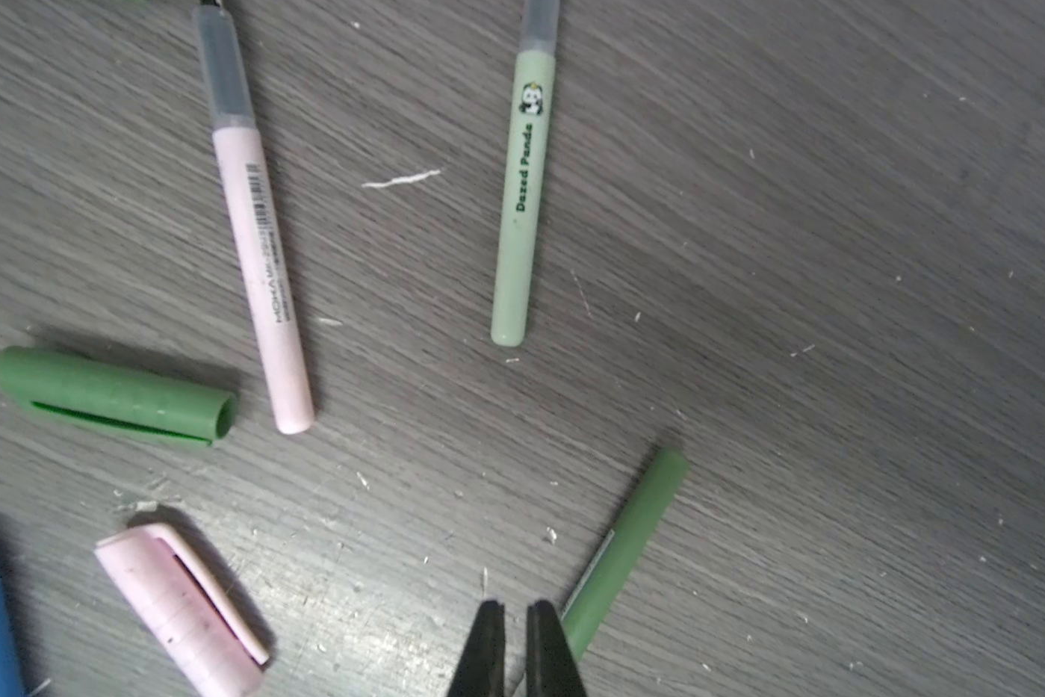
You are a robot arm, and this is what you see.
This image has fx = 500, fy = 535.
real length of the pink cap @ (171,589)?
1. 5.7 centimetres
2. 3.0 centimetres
1. 5.7 centimetres
